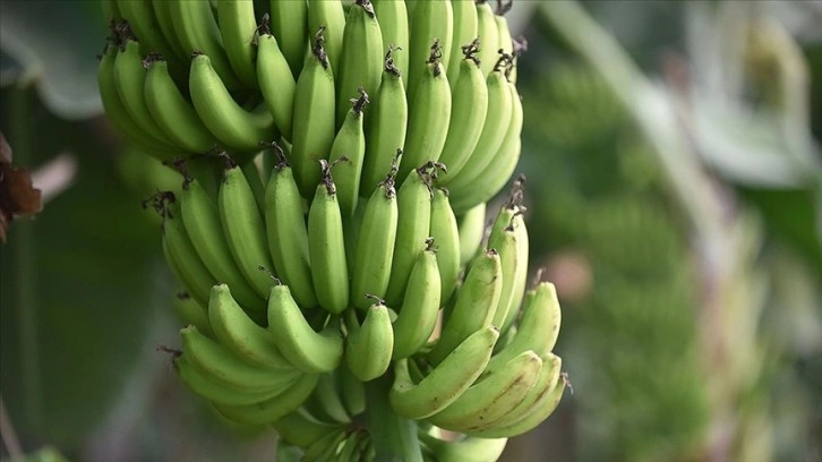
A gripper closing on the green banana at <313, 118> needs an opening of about 3 cm.
